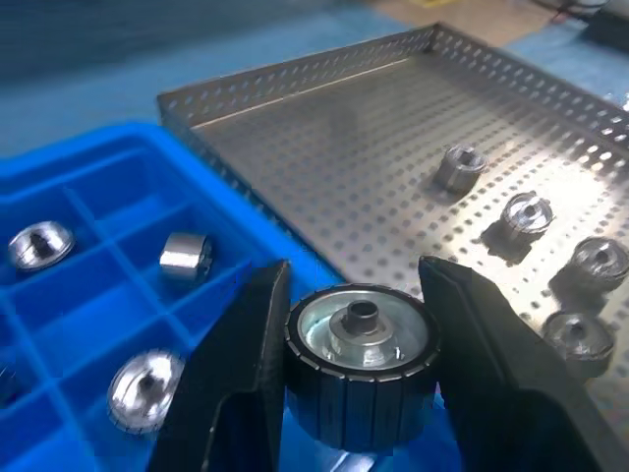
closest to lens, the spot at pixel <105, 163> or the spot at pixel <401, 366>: the spot at pixel <401, 366>
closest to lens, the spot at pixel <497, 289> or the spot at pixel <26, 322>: the spot at pixel <497, 289>
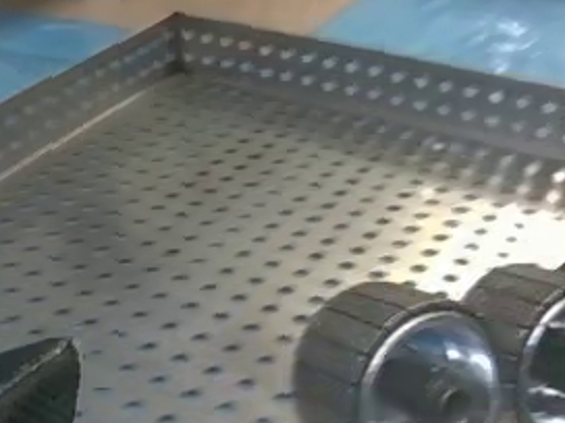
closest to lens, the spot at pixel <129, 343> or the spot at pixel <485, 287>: the spot at pixel <485, 287>
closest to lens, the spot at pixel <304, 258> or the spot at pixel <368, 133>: the spot at pixel <304, 258>
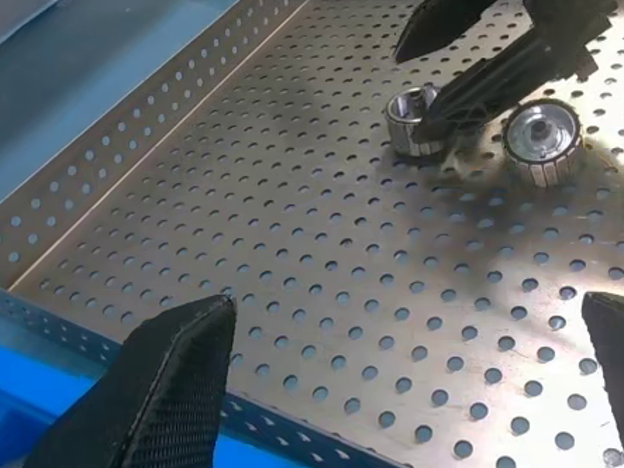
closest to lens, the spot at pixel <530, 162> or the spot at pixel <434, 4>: the spot at pixel <530, 162>
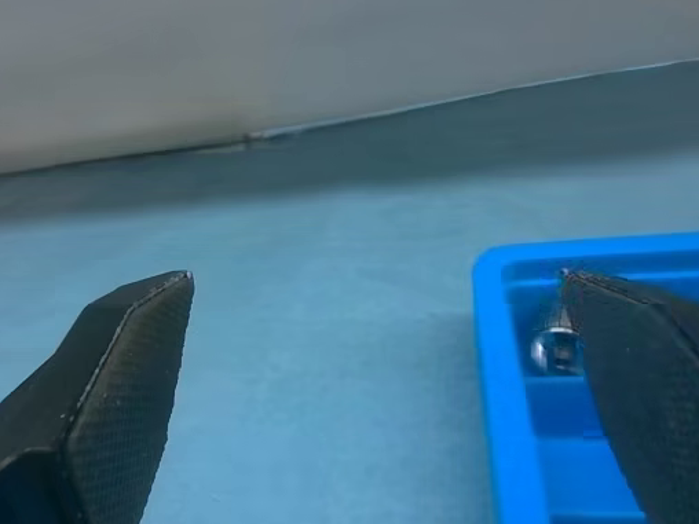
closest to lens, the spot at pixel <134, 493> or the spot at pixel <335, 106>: the spot at pixel <134, 493>
